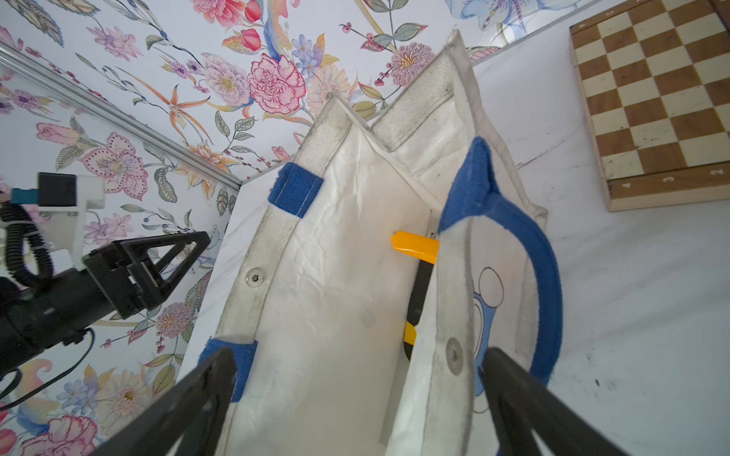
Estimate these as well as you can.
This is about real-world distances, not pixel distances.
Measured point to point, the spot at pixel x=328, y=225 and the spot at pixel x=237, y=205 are 70cm apart.
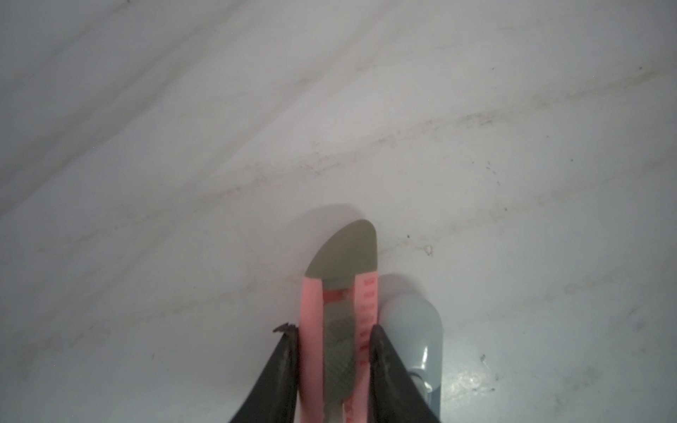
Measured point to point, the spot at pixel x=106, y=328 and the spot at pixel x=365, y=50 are 17cm apart.
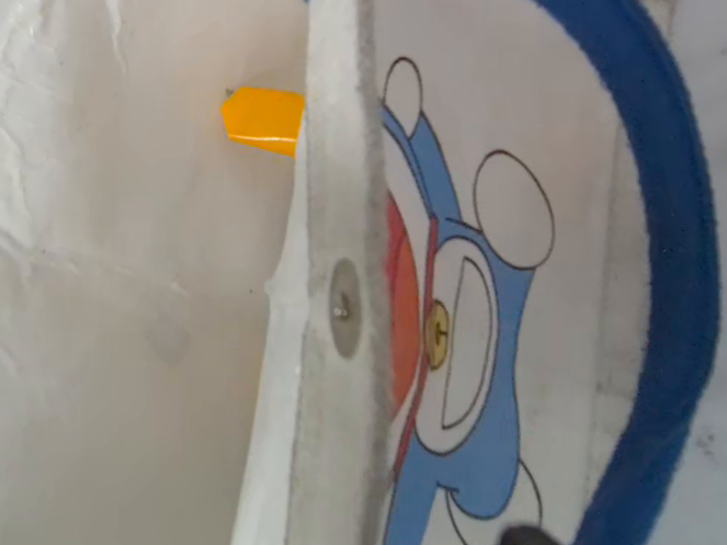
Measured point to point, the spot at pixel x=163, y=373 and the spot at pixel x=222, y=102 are 11cm apart.
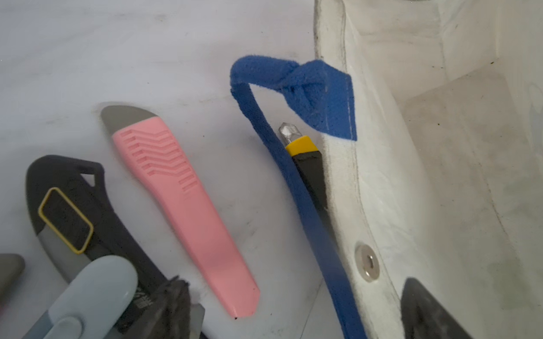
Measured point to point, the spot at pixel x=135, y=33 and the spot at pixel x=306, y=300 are 24cm apart.
